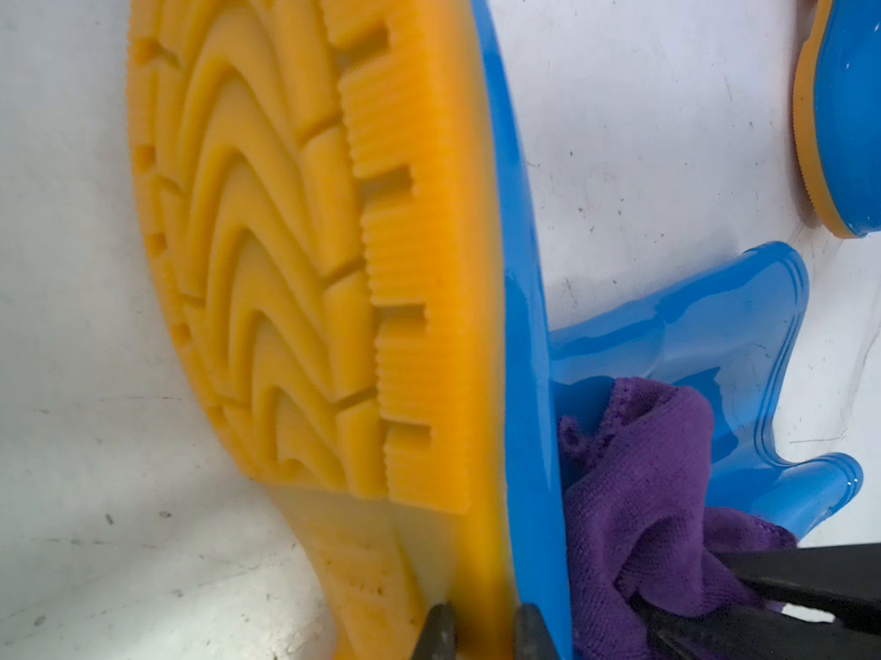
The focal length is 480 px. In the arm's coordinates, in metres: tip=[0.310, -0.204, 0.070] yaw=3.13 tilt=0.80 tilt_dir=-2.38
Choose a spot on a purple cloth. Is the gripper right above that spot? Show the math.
Purple cloth: at (647, 537)
Spot straight below the gripper: (466, 622)
Error right in the image ≈ 0.067 m
Error up in the image ≈ 0.003 m
Image right, in the arm's axes = (cos(yaw), sin(yaw)) = (cos(3.13), sin(3.13)) = (-1.000, 0.012)
Image up, in the arm's axes = (-sin(yaw), cos(yaw)) = (-0.012, -1.000)
Move = error right * image right + error up * image up = 0.067 * (-1.000, 0.012) + 0.003 * (-0.012, -1.000) = (-0.067, -0.002) m
Goal = tip + move = (0.310, -0.204) + (-0.067, -0.002) = (0.243, -0.206) m
Length of the move = sqrt((-0.067)^2 + (-0.002)^2) = 0.067 m
Lined up (within 0.02 m)? 0.067 >= 0.02, so no
